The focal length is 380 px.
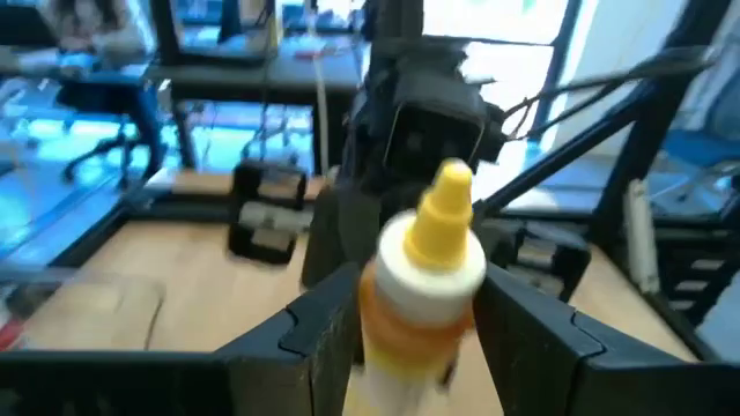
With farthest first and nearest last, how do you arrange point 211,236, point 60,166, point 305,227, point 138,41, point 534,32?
point 534,32
point 60,166
point 138,41
point 211,236
point 305,227

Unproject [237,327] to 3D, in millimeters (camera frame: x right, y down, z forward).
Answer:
(-145, 123, 397)

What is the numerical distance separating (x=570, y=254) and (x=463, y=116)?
0.313ft

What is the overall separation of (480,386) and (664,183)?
8.621 feet

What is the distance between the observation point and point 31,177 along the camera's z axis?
7.437ft

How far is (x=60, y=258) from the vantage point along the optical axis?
17.12 inches

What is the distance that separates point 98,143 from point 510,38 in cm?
306.2

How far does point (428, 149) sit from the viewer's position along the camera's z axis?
195 mm

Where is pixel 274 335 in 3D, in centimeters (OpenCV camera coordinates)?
(-1.7, 2.1, 6.3)

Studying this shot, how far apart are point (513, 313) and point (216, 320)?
393 mm

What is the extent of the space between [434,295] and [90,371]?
64mm

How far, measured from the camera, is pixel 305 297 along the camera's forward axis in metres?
0.080

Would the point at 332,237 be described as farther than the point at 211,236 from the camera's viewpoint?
No

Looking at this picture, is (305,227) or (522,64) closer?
(305,227)

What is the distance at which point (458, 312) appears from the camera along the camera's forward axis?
92 millimetres

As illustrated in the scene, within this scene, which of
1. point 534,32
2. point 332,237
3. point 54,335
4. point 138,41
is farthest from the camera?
point 534,32

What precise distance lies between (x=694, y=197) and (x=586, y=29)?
1.288m

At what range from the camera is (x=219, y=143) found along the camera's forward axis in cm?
269.3

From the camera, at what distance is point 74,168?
7.931ft

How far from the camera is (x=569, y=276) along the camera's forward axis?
20.2 centimetres

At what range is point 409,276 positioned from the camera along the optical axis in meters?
0.087

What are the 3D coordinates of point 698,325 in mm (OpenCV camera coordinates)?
(545, 191, 622)
